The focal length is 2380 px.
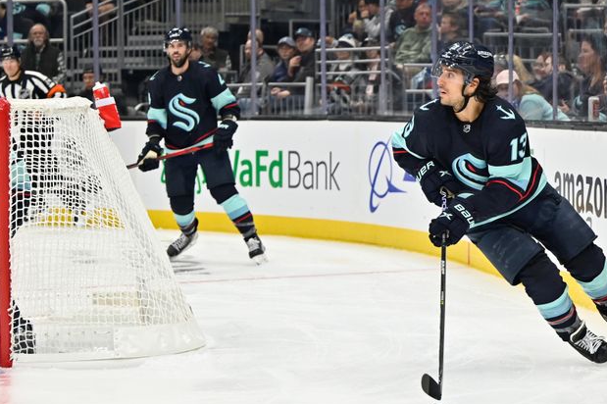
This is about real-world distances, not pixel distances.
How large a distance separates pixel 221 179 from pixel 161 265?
15.2 feet

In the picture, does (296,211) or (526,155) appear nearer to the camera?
(526,155)

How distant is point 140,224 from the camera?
837cm

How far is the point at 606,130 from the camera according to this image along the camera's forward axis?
32.2ft

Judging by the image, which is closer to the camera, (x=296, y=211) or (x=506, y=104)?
(x=506, y=104)

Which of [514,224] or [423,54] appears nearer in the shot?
[514,224]

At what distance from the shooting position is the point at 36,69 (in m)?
17.7

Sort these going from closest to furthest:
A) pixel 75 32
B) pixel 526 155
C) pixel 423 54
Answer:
pixel 526 155 → pixel 423 54 → pixel 75 32

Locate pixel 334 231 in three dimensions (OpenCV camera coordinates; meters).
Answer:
(0.20, 0.19, 15.20)

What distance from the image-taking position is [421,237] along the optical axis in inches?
542

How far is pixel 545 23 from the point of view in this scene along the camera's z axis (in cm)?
1238

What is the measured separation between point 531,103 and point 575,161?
198 cm

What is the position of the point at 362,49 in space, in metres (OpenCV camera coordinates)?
(0.38, -0.99, 15.54)

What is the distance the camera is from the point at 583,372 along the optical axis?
783cm

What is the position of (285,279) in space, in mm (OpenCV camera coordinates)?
(-89, 392, 11982)

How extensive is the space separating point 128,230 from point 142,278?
0.59 feet

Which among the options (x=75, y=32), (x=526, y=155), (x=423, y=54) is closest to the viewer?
(x=526, y=155)

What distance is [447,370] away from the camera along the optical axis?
7990mm

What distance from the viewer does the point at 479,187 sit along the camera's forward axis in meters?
7.75

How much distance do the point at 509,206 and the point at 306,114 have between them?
8105 mm

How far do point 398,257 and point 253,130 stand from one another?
2661mm

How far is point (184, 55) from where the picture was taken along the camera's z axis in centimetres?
1275

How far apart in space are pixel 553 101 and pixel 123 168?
3.84 m
